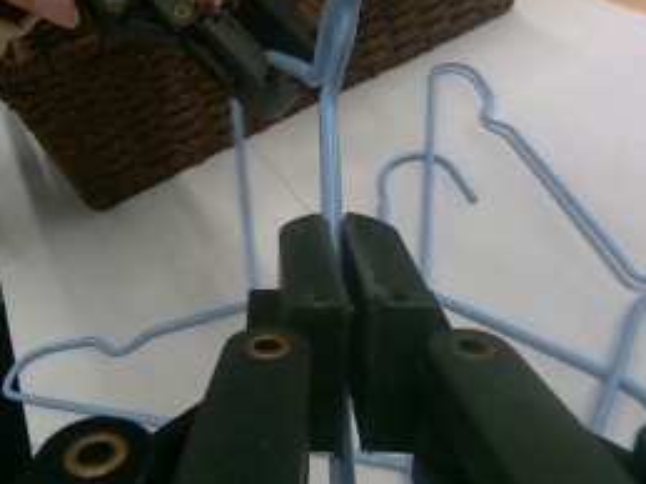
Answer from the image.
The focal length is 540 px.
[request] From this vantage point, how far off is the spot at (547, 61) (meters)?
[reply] around 0.398 m
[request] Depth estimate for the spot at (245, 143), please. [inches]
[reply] around 15.6 in
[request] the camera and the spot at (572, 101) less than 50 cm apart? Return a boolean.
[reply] true
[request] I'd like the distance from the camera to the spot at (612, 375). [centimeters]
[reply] around 24.9 cm
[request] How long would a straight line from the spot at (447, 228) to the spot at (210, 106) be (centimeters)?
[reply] around 18.0 cm
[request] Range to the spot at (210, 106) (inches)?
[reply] around 14.6 in
